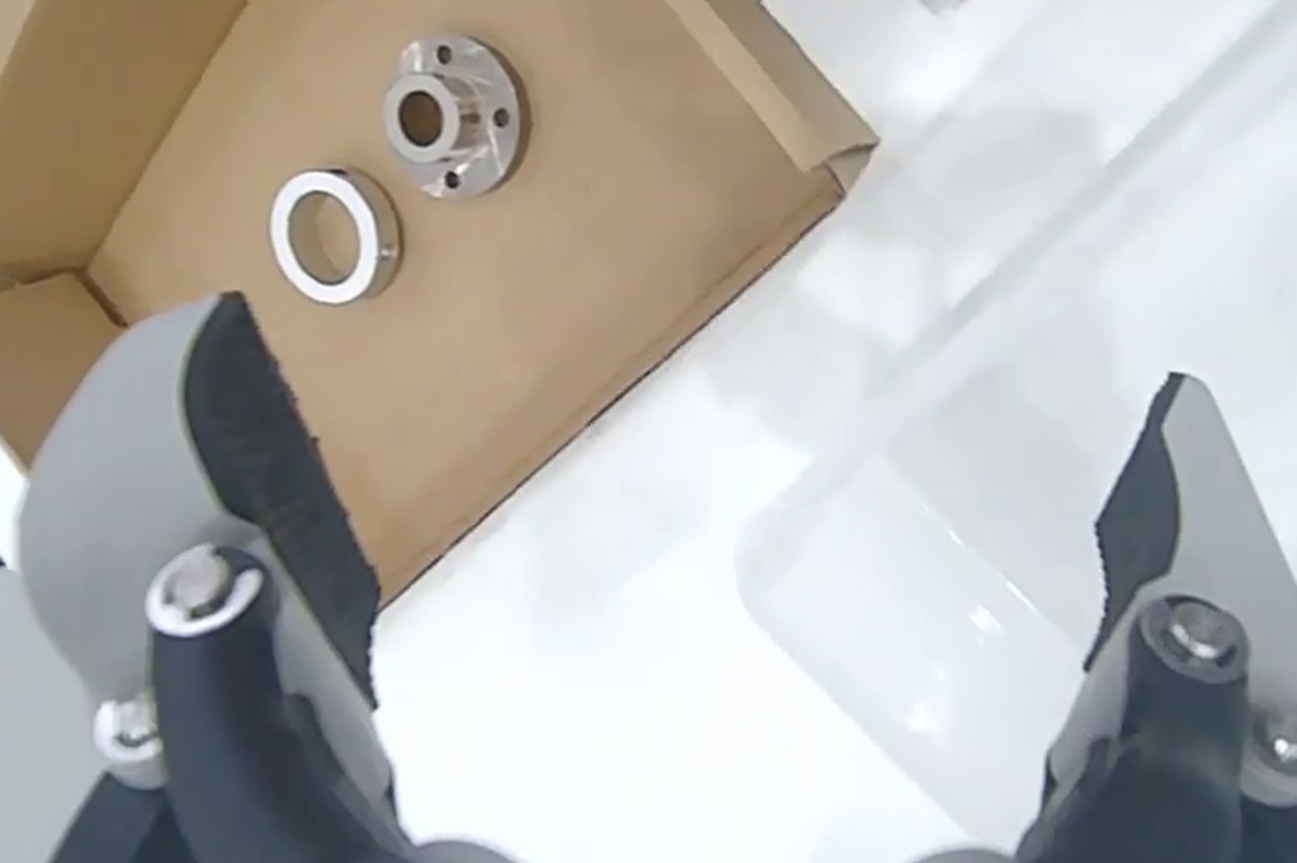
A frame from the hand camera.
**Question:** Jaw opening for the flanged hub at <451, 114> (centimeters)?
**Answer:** around 4.8 centimeters

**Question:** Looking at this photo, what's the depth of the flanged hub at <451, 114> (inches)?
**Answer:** around 11.4 inches

